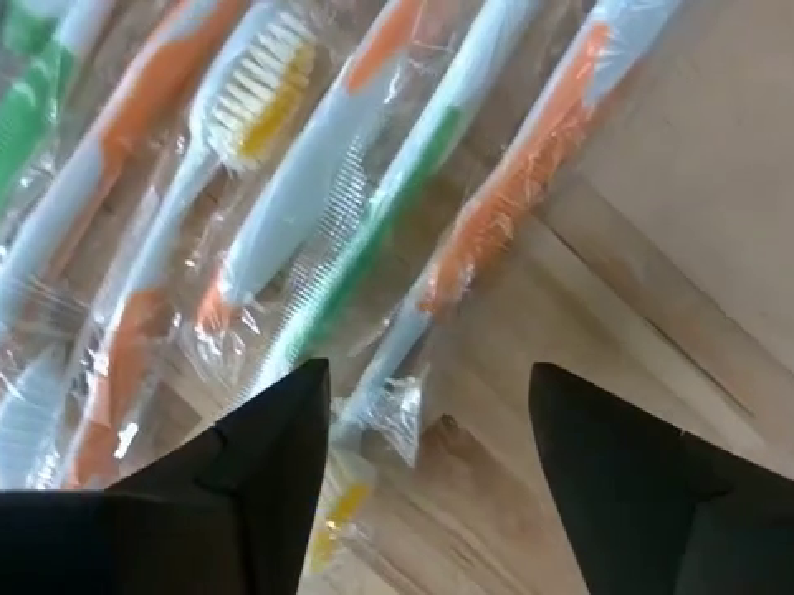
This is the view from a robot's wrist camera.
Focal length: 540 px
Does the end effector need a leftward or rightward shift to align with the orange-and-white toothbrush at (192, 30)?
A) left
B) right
A

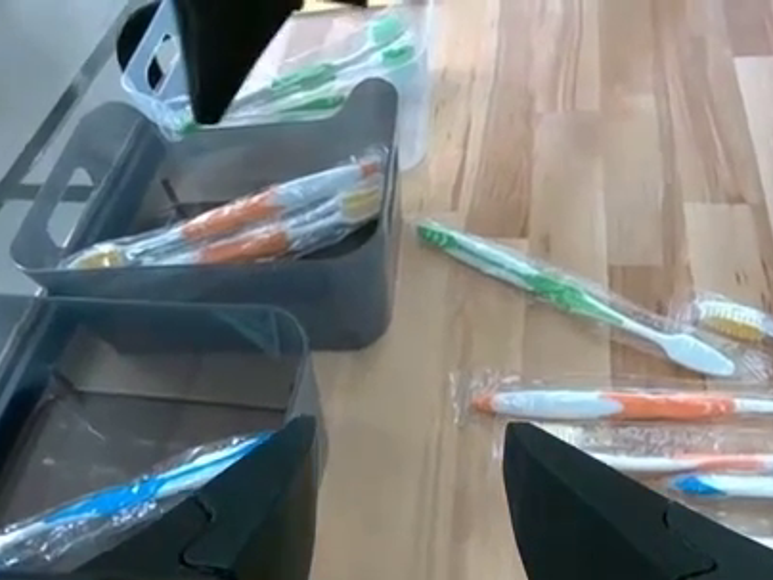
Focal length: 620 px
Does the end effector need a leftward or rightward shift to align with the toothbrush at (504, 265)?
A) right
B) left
A

